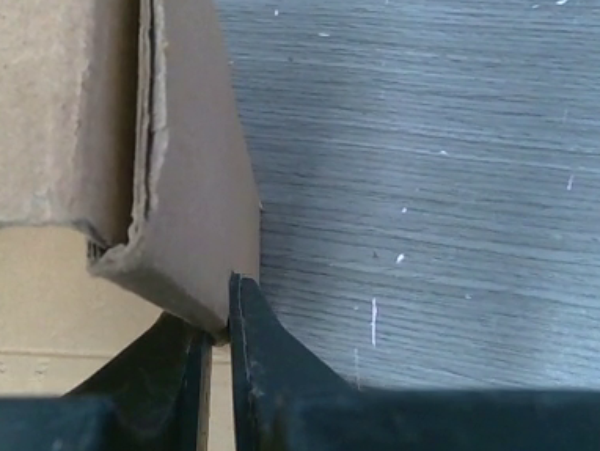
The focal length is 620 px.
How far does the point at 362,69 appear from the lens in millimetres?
238

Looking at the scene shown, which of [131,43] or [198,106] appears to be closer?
[131,43]

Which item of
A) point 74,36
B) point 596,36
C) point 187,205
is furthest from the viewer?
point 596,36

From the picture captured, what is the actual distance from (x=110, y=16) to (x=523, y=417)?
0.059 metres

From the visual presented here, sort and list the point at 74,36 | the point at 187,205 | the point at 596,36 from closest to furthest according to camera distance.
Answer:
the point at 74,36, the point at 187,205, the point at 596,36

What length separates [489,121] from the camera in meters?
0.229

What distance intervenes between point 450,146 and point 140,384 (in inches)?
6.86

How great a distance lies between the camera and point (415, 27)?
0.236m

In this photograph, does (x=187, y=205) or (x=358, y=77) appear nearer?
(x=187, y=205)

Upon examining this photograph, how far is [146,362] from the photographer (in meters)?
0.090

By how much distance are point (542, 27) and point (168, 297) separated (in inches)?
7.53

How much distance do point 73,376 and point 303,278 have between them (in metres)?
0.100

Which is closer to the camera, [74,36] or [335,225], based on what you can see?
[74,36]

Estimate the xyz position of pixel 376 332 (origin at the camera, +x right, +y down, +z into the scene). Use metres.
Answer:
(0.027, 0.039, 0.229)

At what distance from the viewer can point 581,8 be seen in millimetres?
227

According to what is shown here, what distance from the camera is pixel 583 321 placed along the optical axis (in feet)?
0.720

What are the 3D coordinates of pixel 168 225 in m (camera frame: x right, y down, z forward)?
(-0.017, 0.000, 0.081)

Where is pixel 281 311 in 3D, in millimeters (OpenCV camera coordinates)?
(-7, 33, 235)

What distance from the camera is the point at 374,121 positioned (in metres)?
0.236

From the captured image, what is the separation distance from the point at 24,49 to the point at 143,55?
1.7 cm

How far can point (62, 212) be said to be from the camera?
0.059m

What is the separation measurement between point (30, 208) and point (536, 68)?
0.210 meters

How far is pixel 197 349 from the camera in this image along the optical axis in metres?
0.106
